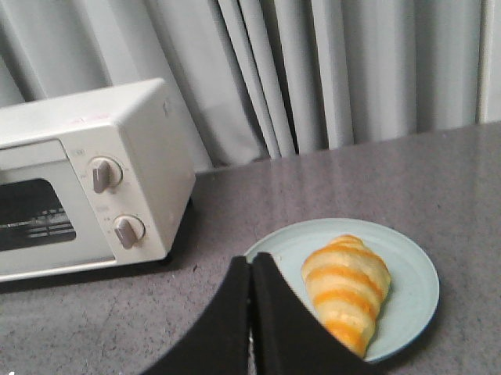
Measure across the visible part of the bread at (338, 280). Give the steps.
Actual size ≈ 8.2 cm
Edges: (310, 254), (377, 315)
Size in the image = √((377 - 310)² + (315 - 254)²) = 91 px
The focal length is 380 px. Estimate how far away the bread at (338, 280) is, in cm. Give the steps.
Depth = focal length · actual size / size in the image = 380 · 8.2 / 91 = 34.2 cm
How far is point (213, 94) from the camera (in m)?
0.707
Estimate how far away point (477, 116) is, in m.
0.693
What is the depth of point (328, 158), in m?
0.679
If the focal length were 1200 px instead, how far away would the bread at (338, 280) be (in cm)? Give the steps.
Depth = focal length · actual size / size in the image = 1200 · 8.2 / 91 = 108.1 cm
